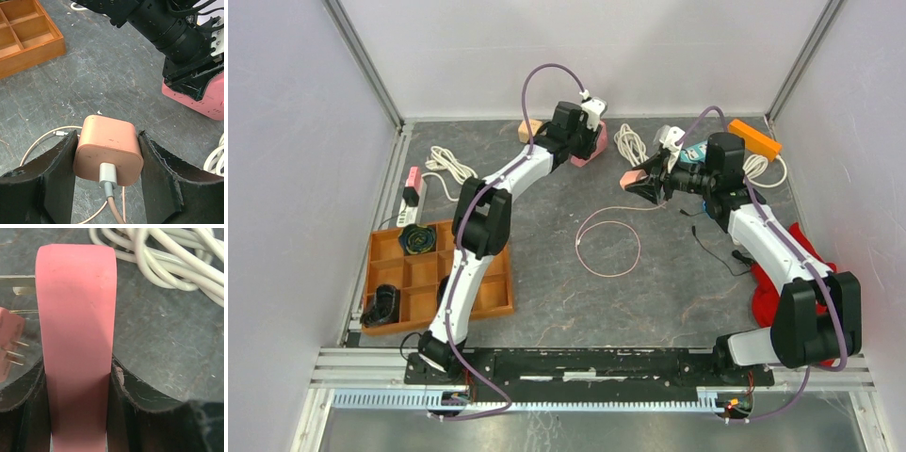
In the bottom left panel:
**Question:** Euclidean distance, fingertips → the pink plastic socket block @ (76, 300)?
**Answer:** About 69 millimeters from the pink plastic socket block @ (76, 300).

